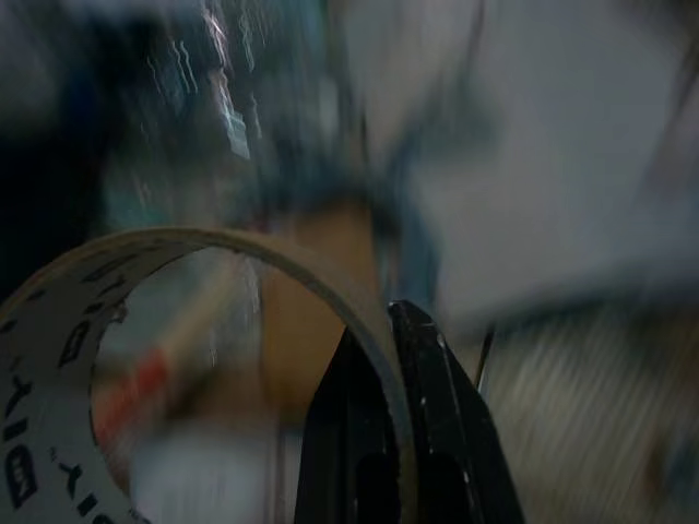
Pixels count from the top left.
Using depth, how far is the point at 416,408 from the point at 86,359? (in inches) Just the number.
3.0
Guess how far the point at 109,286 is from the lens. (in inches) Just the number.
3.5
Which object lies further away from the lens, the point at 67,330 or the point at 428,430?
point at 67,330
